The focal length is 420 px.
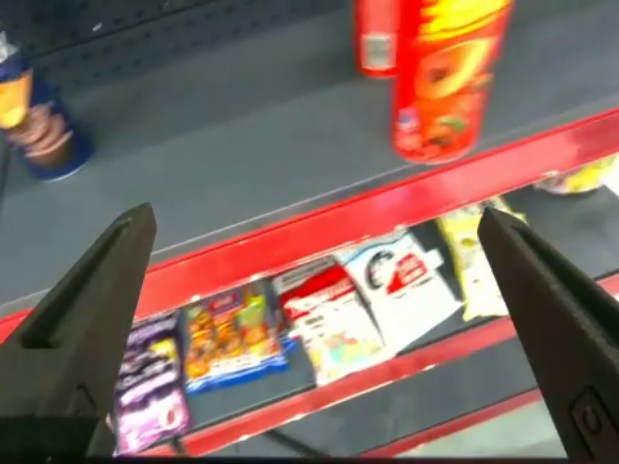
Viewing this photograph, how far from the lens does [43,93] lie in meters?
0.355

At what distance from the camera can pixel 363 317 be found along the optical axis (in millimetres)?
673

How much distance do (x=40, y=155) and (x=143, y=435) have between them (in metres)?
0.442

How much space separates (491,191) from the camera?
358mm

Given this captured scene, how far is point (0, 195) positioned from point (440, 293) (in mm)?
604

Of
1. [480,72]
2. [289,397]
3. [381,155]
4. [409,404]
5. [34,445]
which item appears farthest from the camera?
[409,404]

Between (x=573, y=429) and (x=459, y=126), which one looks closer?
(x=573, y=429)

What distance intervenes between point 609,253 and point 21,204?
0.849m

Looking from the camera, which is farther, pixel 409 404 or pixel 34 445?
pixel 409 404

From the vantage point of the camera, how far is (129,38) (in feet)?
1.563

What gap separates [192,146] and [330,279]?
0.373m

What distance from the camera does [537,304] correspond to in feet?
0.327

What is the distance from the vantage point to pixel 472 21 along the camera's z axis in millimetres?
259

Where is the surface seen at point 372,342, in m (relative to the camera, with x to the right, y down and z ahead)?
(0.098, 0.172, 0.664)

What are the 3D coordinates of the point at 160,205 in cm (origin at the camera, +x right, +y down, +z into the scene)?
(-12.6, -2.2, 35.5)

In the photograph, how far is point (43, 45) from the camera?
45.1cm

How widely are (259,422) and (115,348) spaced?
61.6 cm

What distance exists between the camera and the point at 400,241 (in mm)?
727

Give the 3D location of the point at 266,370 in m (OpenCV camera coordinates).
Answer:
(-0.066, 0.215, 0.651)

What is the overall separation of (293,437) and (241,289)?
440 millimetres

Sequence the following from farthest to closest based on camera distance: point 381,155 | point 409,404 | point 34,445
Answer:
1. point 409,404
2. point 381,155
3. point 34,445

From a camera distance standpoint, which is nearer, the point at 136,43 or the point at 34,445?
the point at 34,445

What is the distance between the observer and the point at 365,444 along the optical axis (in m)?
0.942
